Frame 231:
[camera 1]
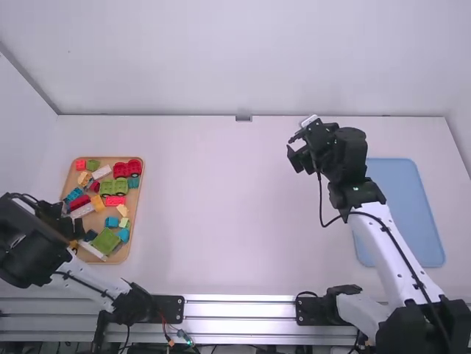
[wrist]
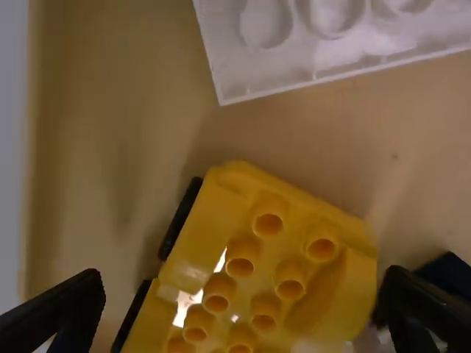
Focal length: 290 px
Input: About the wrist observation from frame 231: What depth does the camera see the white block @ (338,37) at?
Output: 0.068 m
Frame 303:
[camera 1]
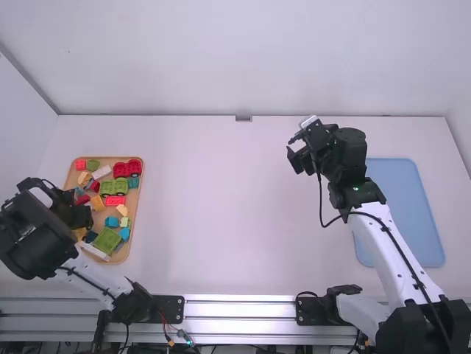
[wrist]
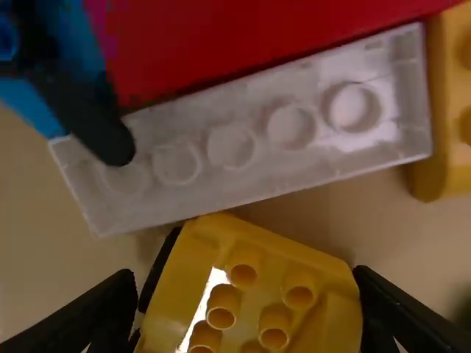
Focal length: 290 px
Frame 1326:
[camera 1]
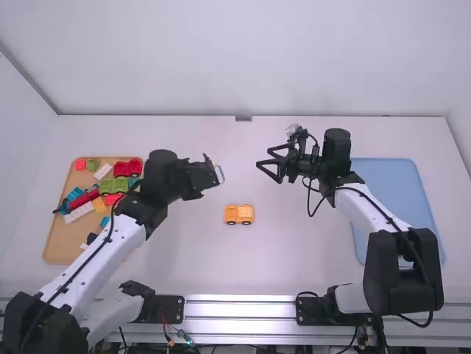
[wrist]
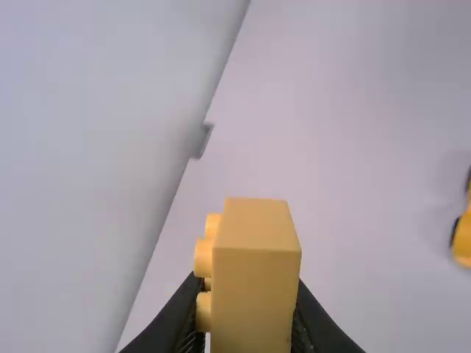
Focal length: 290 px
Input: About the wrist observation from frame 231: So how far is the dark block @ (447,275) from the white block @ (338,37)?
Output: 0.091 m
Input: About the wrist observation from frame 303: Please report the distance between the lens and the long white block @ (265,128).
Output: 0.073 m
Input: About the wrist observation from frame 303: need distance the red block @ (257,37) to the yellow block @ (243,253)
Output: 0.053 m
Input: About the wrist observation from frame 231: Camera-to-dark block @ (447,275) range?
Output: 0.102 m
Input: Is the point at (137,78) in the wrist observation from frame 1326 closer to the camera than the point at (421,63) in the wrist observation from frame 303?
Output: no
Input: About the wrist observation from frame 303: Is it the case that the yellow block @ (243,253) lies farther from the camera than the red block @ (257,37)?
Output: yes
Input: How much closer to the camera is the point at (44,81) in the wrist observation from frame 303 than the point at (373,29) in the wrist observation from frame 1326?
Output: 0.284 m
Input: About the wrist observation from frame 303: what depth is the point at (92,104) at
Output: 0.062 m
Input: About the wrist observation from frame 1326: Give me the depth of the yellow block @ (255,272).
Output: 0.067 m
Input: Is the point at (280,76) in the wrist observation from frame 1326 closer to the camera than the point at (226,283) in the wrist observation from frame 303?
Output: no
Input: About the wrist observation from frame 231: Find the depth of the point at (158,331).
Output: 0.091 m
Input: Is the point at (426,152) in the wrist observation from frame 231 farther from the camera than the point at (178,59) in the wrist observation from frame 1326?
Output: no
